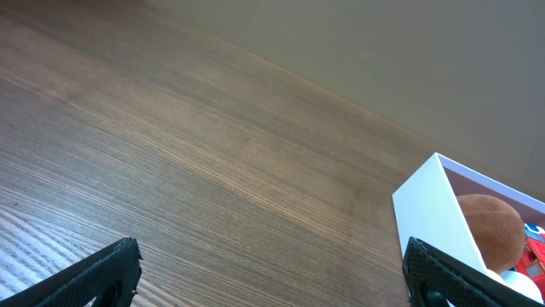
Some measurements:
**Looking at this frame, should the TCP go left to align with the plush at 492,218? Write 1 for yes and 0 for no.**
0

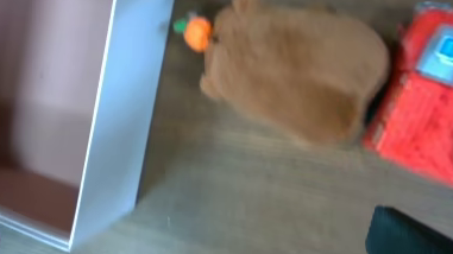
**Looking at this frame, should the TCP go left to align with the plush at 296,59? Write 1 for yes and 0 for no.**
0

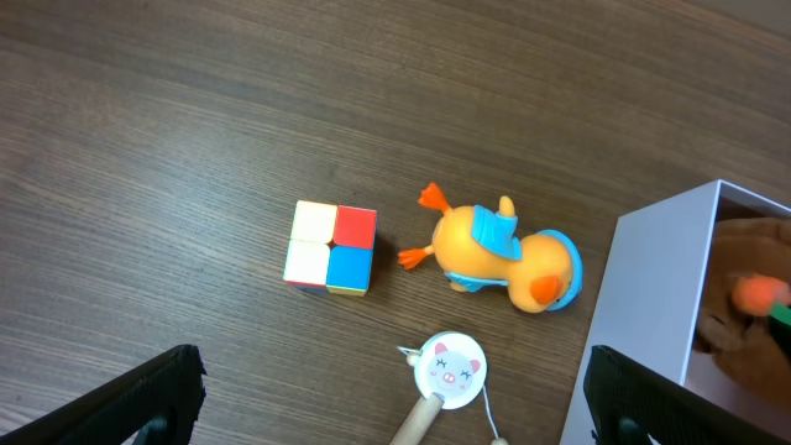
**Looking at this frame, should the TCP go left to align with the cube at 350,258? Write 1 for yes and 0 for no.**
1

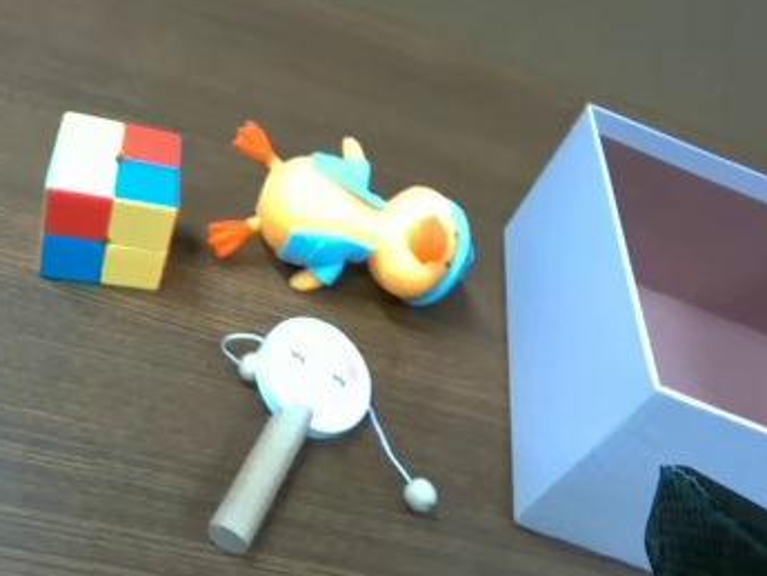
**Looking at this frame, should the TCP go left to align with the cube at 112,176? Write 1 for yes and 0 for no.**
1

